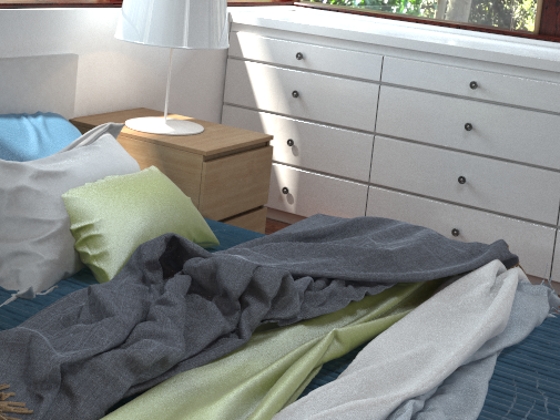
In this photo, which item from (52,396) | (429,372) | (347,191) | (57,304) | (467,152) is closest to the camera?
(52,396)

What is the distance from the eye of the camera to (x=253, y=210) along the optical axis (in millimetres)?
3548

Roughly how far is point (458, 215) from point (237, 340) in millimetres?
1984

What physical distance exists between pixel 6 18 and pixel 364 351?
5.56 ft

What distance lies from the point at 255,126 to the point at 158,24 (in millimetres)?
1137

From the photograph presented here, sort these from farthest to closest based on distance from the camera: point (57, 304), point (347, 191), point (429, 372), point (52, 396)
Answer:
point (347, 191) > point (57, 304) > point (429, 372) > point (52, 396)

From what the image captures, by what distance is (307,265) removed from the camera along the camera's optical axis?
2396 mm

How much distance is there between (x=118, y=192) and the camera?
263 cm

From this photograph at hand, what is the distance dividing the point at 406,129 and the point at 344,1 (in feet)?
3.56

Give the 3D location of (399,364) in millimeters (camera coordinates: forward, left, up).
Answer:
(2118, -252, -317)

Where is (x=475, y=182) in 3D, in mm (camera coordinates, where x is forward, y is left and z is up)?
(3788, -759, 110)

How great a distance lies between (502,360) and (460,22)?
2441 mm

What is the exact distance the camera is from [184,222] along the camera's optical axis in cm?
273

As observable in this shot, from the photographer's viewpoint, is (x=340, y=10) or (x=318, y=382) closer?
(x=318, y=382)

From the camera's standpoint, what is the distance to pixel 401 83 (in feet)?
12.7

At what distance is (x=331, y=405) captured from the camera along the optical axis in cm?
194

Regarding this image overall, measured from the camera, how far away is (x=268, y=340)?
2116mm

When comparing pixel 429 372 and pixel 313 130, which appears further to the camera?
pixel 313 130

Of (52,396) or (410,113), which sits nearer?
(52,396)

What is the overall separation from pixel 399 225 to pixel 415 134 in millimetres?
1137

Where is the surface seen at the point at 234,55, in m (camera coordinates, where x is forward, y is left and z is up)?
(4.24, 0.20, 0.68)

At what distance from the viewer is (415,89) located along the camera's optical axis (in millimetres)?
3858

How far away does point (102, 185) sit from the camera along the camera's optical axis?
104 inches
